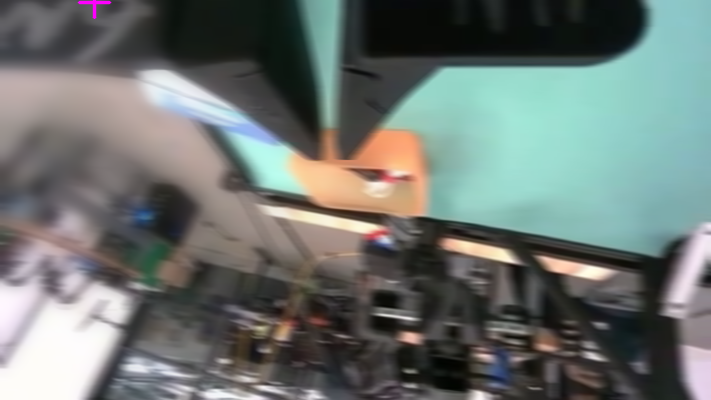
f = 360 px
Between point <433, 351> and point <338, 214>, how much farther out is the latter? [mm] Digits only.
351
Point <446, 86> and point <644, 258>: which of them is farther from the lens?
point <644, 258>
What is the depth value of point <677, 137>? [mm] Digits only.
362
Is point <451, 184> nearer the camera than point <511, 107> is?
No
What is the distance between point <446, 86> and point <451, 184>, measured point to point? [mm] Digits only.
199
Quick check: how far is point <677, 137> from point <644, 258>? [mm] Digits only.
303
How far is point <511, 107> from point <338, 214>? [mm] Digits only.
431
